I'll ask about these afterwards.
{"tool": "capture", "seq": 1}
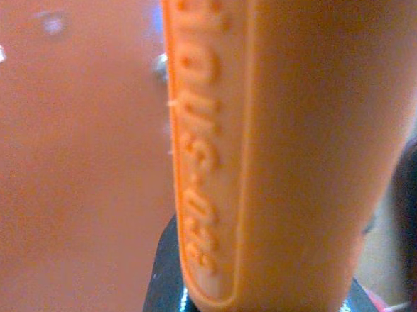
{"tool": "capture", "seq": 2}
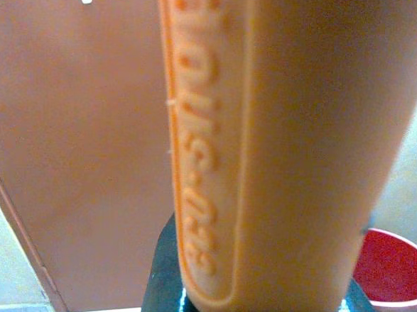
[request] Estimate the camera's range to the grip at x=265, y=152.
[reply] approx. 5.0 cm
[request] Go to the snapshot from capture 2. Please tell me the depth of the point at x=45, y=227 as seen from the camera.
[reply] approx. 86.9 cm
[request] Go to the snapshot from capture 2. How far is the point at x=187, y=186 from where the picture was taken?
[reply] approx. 6.3 cm
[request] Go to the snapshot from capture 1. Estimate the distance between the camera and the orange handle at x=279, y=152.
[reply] approx. 5.0 cm
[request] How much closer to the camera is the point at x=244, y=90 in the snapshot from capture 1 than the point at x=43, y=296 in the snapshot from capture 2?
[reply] 94.9 cm
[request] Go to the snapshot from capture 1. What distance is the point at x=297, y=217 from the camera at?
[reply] approx. 5.4 cm
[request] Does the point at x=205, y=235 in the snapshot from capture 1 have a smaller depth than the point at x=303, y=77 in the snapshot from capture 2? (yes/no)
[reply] no
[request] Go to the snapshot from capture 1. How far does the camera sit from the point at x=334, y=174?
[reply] approx. 5.1 cm
